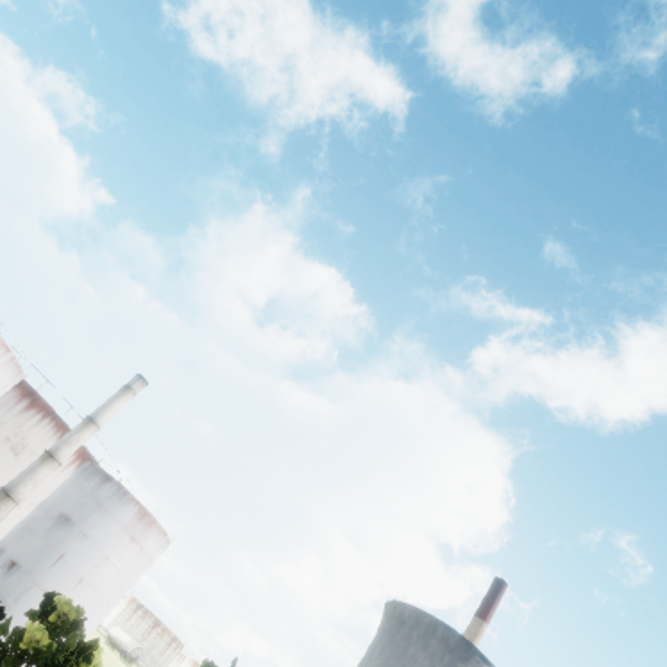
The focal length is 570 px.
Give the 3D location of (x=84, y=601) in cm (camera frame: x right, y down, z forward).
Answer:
(-2389, 2588, 5170)

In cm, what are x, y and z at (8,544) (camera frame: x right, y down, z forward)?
(-3168, 2069, 5216)

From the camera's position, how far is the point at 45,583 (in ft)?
164

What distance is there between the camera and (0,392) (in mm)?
48910

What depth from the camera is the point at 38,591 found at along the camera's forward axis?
49.5 m

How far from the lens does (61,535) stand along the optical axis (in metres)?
52.3

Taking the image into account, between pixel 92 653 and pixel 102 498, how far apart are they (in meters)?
32.3

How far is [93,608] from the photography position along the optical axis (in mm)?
52646

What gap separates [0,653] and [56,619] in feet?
8.41

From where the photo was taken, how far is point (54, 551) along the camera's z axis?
169 ft

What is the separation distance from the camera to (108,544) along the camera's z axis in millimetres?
53569

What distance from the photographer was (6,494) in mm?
47244

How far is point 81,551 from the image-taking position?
5220cm

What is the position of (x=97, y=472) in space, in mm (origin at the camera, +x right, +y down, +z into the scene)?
(-24692, 14765, 57012)
